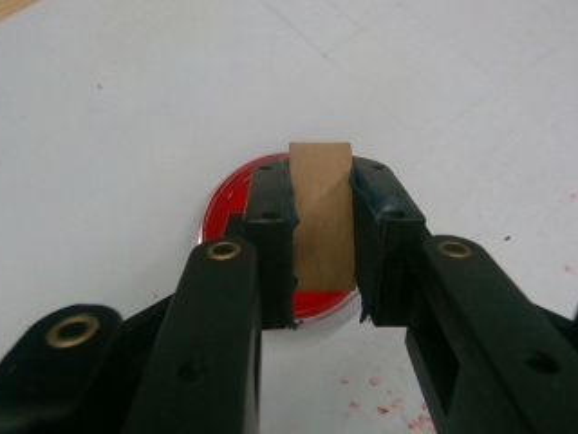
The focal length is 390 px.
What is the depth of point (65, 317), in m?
0.06
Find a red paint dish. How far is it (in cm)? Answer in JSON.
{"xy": [315, 302], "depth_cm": 16.1}
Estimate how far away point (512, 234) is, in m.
0.18
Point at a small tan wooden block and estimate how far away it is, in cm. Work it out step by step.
Pixel: (320, 160)
Opposite edges: (320, 142), (324, 289)
Apparent size = sqrt((324 - 320)^2 + (289 - 142)^2) = 147 px
Physical size ≈ 3.9 cm
Depth = focal length * physical size / apparent size = 390 * 3.9 / 147 = 10.3 cm
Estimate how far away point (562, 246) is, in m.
0.18
